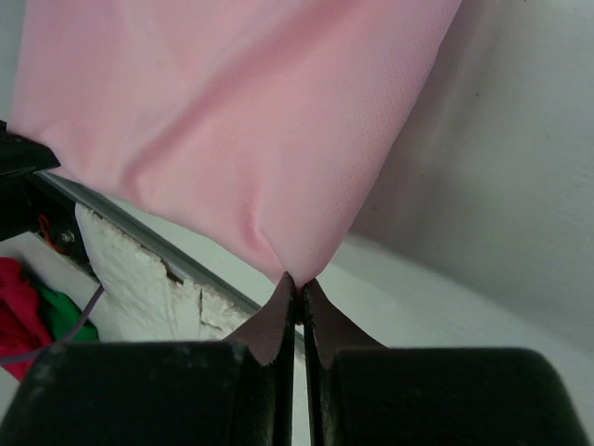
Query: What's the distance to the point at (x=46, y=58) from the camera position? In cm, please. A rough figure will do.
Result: Roughly 20cm.
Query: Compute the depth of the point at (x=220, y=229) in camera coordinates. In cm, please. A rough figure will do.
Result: Roughly 17cm.
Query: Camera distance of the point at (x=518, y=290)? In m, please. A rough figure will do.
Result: About 0.15m.
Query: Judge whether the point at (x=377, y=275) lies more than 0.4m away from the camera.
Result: no
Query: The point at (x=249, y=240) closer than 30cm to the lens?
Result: yes
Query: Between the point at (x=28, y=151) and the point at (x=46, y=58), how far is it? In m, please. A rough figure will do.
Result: Around 0.05m.
